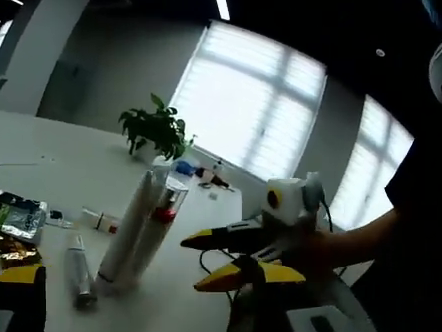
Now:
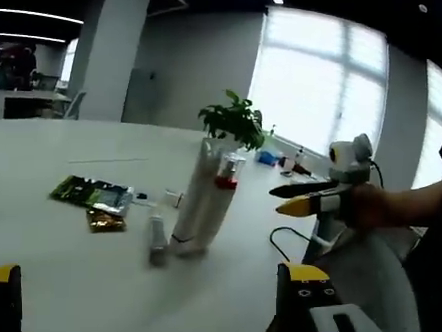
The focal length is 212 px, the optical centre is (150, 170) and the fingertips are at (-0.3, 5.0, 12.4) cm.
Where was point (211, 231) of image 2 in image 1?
[143, 265]
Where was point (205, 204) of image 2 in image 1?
[141, 238]
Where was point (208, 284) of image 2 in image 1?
[144, 327]
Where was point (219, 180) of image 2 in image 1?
[158, 211]
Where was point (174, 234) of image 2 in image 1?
[101, 272]
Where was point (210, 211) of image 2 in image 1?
[144, 245]
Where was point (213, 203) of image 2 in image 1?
[148, 236]
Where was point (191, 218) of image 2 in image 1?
[125, 255]
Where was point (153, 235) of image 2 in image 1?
[77, 274]
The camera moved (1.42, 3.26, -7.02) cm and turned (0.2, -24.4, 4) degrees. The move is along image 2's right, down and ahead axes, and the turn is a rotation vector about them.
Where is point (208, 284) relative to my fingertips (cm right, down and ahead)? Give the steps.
Match in image 1: (144, 327)
Lens distortion: too large to triangulate
Depth ~ 26.7 cm
Right of the camera ~ 8.5 cm
Down from the camera ~ 16.6 cm
Offset = (right, down, depth) - fingertips = (8.5, 16.6, 26.7) - (-0.3, 5.0, 12.4) = (8.8, 11.6, 14.3) cm
Between the fingers? no
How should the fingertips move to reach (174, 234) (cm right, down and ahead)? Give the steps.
Match in image 1: (101, 272)
Lens distortion: too large to triangulate
Depth ~ 30.5 cm
Right of the camera ~ 3.6 cm
Down from the camera ~ 9.6 cm
Offset = (right, down, depth) - fingertips = (3.6, 9.6, 30.5) - (-0.3, 5.0, 12.4) = (3.9, 4.6, 18.1) cm
Between the fingers? no
